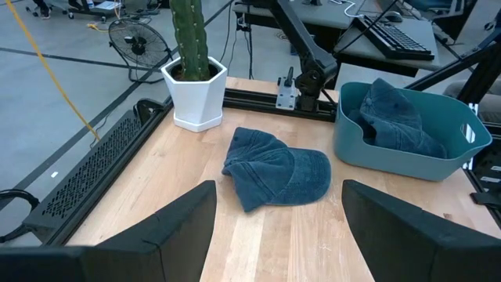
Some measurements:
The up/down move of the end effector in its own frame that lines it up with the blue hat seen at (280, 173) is 0.158 metres down.
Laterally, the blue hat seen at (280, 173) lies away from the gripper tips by 0.041 metres to the right.
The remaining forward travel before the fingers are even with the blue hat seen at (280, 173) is 0.329 metres.
